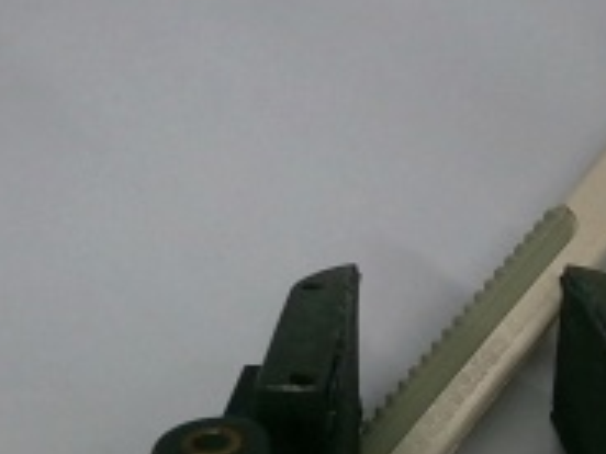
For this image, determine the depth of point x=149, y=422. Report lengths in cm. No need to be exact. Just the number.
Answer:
12
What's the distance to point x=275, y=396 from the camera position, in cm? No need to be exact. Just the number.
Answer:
7
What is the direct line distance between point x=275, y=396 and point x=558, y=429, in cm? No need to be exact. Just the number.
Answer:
5
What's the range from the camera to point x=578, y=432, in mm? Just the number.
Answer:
86
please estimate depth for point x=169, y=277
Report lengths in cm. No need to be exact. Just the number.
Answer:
13
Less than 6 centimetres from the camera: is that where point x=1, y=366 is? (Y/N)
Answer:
N
